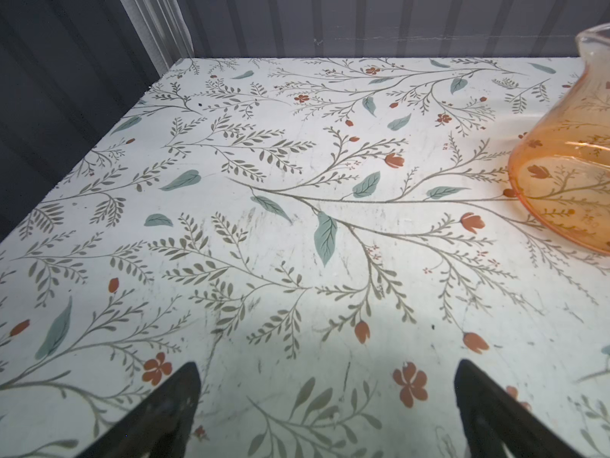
Say the depth of pixel (x=134, y=199).
Around 0.215m
From where this photo was taken, how far away is pixel (x=358, y=124)?
Around 0.238m
Pixel (x=174, y=279) or pixel (x=381, y=99): which one is nearer the camera?
Pixel (x=174, y=279)
